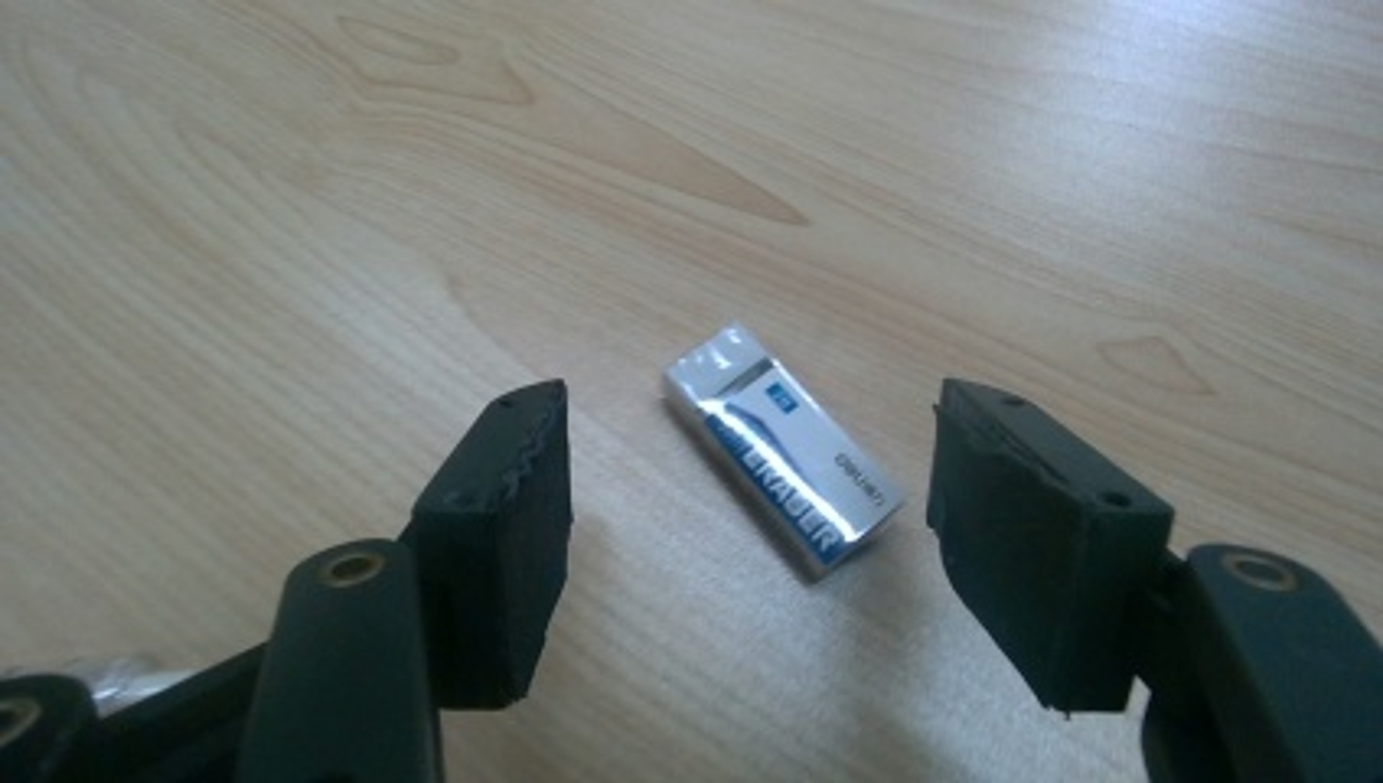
Longest visible extent of the small blue-and-silver eraser near (784,445)? A rough figure will do. -> 43mm.
What gripper opening do I need for the small blue-and-silver eraser near (784,445)? A rough figure will do. -> 19mm or so.
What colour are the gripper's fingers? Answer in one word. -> Black
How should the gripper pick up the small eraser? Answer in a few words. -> Grip its long sides gently.
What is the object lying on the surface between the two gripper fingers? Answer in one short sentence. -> It is an eraser in a shiny plastic wrapper.
